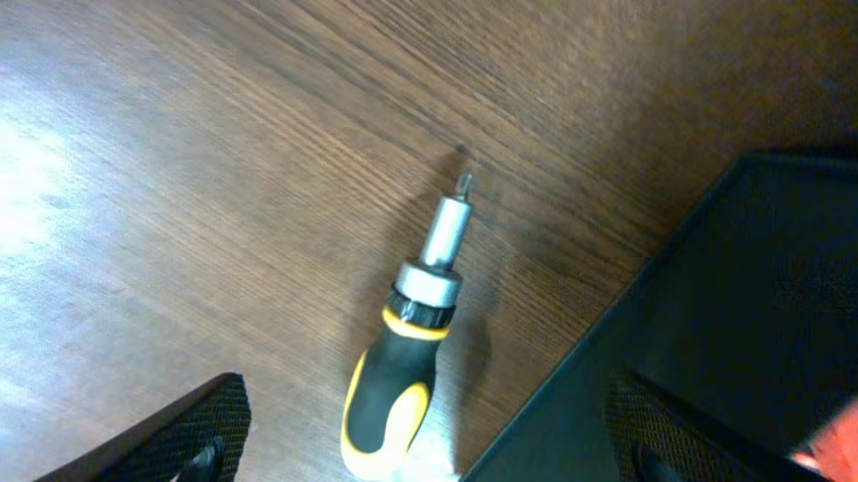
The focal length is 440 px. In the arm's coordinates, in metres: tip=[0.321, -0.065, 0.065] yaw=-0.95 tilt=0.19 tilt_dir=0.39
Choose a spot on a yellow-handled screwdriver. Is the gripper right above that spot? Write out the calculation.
Yellow-handled screwdriver: at (389, 396)
Going straight down, the gripper lands at: (420, 300)
Error right in the picture ~ -0.010 m
Error up in the picture ~ -0.033 m
Picture right, in the arm's axes = (cos(yaw), sin(yaw)) = (cos(-0.95), sin(-0.95)) = (0.582, -0.813)
Picture up, in the arm's axes = (-sin(yaw), cos(yaw)) = (0.813, 0.582)
Move = error right * picture right + error up * picture up = -0.010 * (0.582, -0.813) + (-0.033) * (0.813, 0.582) = (-0.033, -0.011) m
Goal = tip + move = (0.321, -0.065) + (-0.033, -0.011) = (0.288, -0.076) m
Length of the move = sqrt((-0.033)**2 + (-0.011)**2) = 0.035 m
Lined up (within 0.02 m)? 0.035 >= 0.02, so no
